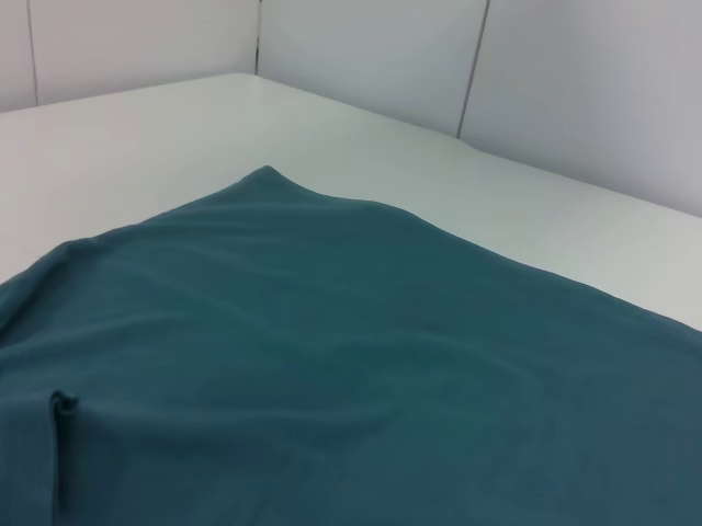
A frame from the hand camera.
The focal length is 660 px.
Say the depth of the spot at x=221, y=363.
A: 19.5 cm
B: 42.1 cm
B
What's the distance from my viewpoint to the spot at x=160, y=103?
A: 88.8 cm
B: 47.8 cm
A
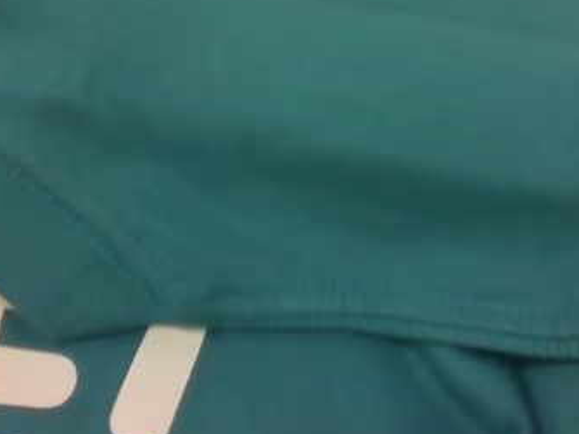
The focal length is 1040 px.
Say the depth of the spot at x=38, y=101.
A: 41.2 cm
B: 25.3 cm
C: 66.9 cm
B
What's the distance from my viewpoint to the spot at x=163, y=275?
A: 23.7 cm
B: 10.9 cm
A
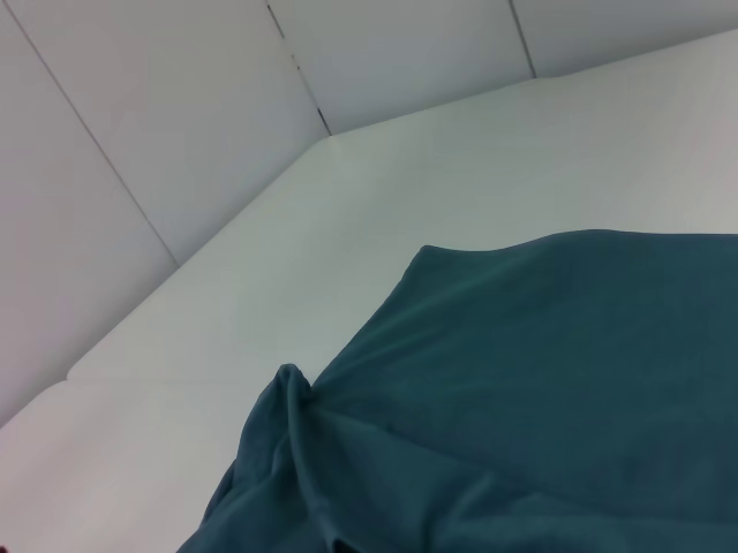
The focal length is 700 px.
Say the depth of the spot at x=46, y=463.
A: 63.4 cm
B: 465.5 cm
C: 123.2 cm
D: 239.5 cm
A
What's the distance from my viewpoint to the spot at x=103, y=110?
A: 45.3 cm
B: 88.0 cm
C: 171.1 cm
B
